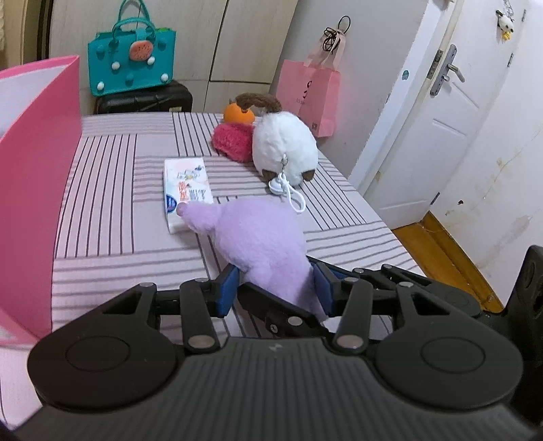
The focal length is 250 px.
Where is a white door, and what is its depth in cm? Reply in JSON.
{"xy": [440, 118], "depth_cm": 84.8}
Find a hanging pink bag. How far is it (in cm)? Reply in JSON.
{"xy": [309, 94], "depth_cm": 90.9}
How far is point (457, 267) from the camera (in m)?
1.345
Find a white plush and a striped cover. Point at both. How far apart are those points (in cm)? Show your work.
White plush: pixel (285, 146), depth ≈ 25.9 cm
Striped cover: pixel (112, 209), depth ≈ 19.8 cm
Difference across the image ≈ 17.3 cm
Depth difference = 25.9 - 19.8 = 6.1 cm
Straight-line distance = sqrt(difference across the image^2 + depth difference^2) = sqrt(17.3^2 + 6.1^2) = 18.3 cm
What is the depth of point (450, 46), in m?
0.577
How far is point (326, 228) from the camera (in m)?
0.266
